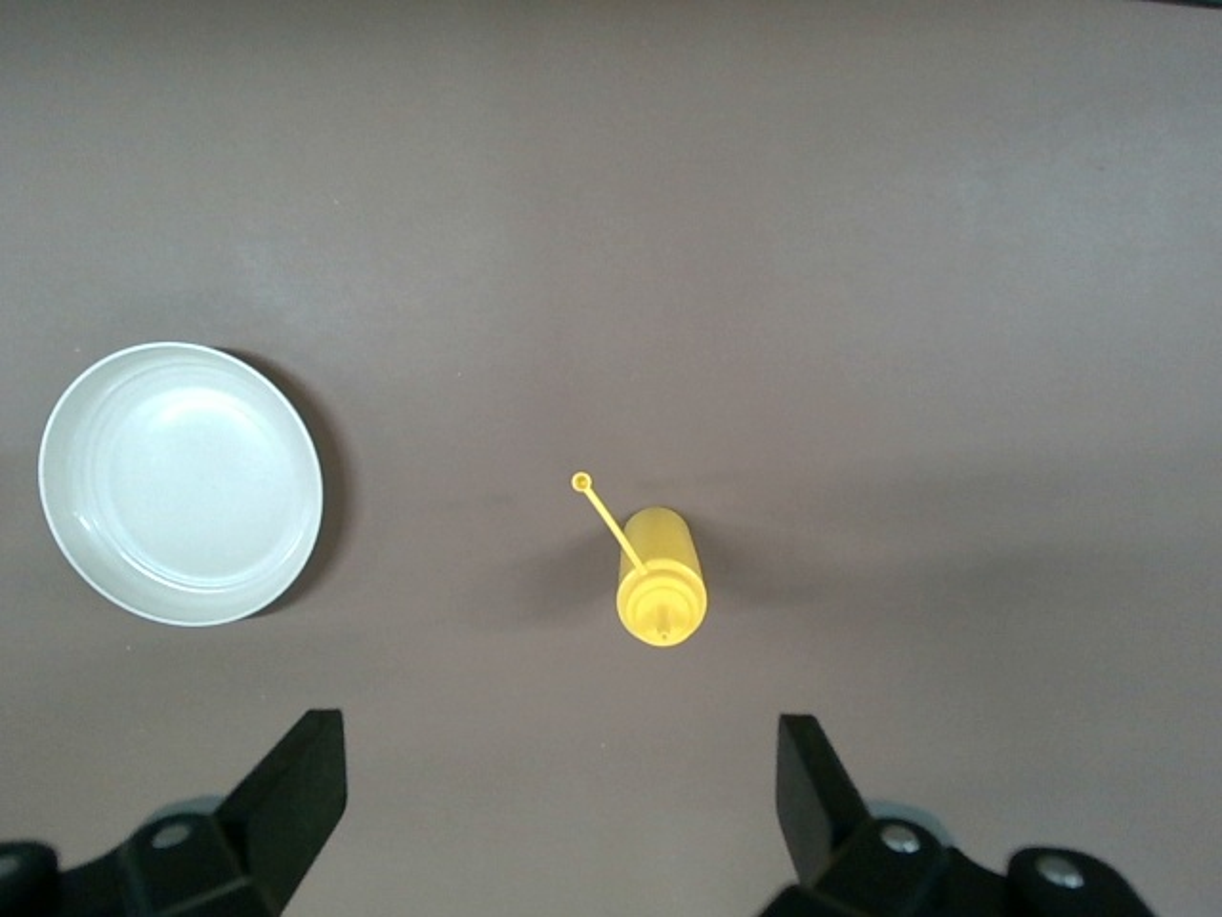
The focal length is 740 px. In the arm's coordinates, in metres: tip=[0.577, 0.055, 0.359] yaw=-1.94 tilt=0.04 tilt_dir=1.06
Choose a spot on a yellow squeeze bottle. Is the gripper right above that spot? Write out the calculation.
Yellow squeeze bottle: pixel (659, 600)
Going straight down, the gripper lands at: (607, 527)
Gap right in the image ≈ 0.026 m
Gap up in the image ≈ -0.035 m
Image right, in the arm's axes = (cos(yaw), sin(yaw)) = (cos(-1.94), sin(-1.94)) = (-0.361, -0.933)
Image up, in the arm's axes = (-sin(yaw), cos(yaw)) = (0.933, -0.361)
Move = gap right * image right + gap up * image up = 0.026 * (-0.361, -0.933) + (-0.035) * (0.933, -0.361) = (-0.042, -0.012) m
New position = tip + move = (0.577, 0.055) + (-0.042, -0.012) = (0.535, 0.043) m
Length of the move = sqrt((-0.042)^2 + (-0.012)^2) = 0.044 m
Lined up (within 0.02 m)? 0.044 >= 0.02, so no
